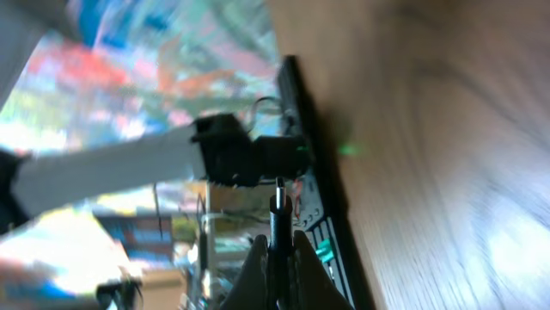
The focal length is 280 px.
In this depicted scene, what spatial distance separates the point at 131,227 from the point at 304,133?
2000 mm

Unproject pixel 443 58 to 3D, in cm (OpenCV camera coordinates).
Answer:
(13.7, -7.6, 22.1)

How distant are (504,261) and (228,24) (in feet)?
2.832

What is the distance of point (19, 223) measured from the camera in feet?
0.979

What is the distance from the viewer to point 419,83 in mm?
243

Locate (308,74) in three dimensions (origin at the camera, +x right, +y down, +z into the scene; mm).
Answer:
(59, -129, 455)

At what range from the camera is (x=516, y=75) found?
0.172m

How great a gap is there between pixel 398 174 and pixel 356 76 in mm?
133

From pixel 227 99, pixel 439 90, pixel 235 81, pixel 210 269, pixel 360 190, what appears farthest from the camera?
pixel 210 269

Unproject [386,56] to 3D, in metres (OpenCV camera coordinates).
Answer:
(0.116, -0.099, 0.284)

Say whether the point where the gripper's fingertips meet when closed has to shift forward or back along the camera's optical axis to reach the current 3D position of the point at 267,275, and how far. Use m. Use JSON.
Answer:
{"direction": "back", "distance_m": 0.027}

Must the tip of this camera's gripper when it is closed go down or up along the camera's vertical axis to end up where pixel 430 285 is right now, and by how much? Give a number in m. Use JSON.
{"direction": "down", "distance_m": 0.072}

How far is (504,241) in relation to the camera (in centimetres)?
17.6

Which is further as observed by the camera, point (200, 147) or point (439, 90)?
point (200, 147)

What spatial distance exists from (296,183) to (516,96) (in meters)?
0.258

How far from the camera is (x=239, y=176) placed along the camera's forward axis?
34.2 centimetres

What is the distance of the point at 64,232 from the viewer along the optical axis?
2.038 meters

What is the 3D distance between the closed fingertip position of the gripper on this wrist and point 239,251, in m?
1.665

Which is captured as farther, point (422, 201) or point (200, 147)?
point (200, 147)

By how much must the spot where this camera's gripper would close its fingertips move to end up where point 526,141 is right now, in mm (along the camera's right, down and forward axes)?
(153, -42, 72)

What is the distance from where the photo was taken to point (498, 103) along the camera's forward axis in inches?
7.15

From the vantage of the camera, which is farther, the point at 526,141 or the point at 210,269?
the point at 210,269

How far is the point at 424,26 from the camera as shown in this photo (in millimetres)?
240

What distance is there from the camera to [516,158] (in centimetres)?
17.0

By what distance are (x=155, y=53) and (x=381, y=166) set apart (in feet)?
2.837

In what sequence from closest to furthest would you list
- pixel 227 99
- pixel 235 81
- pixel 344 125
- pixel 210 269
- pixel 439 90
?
pixel 439 90 → pixel 344 125 → pixel 235 81 → pixel 227 99 → pixel 210 269

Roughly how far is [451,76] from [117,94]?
1.111 metres
